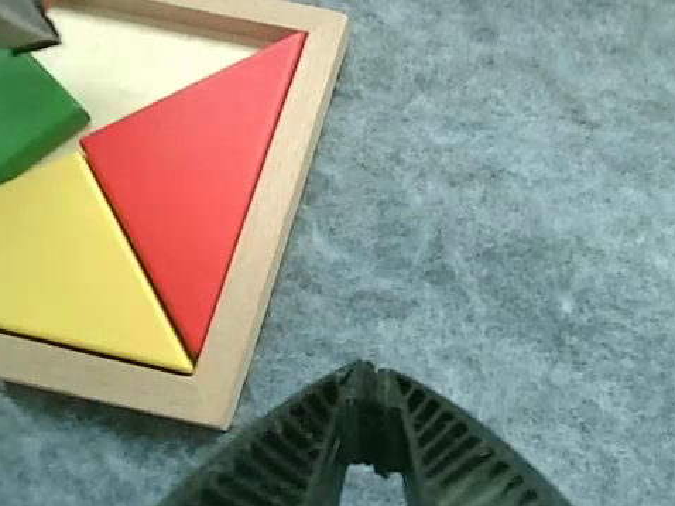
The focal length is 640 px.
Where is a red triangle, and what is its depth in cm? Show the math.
Position in the image: (177, 167)
Edges: (84, 139), (250, 195)
Size in pixels = √((250 - 84)² + (195 - 139)²) = 175 px
Physical size ≈ 4.6 cm
Distance from the camera = focal length × physical size / size in pixels = 640 × 4.6 / 175 = 16.8 cm
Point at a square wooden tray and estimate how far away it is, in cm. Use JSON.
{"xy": [129, 20], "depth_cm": 18.9}
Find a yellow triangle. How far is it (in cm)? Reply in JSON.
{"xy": [44, 267], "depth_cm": 15.4}
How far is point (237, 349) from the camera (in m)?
0.150
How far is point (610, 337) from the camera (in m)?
0.162
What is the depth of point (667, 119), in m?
0.186
